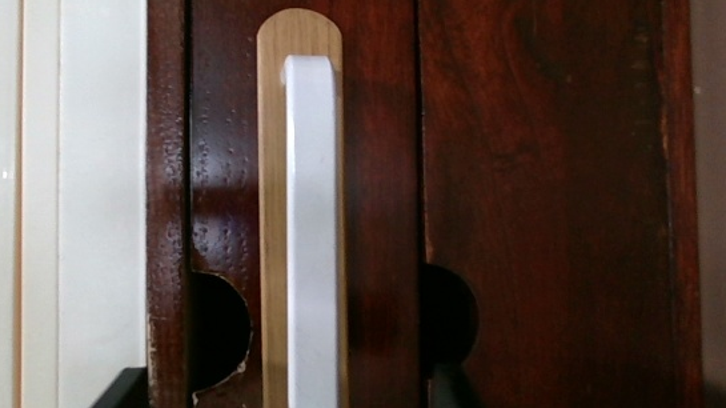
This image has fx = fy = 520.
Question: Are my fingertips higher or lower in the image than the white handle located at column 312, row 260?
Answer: Lower.

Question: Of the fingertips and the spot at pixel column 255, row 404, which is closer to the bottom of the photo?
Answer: The spot at pixel column 255, row 404.

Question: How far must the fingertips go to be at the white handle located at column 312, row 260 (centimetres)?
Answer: Approximately 3.6 cm.

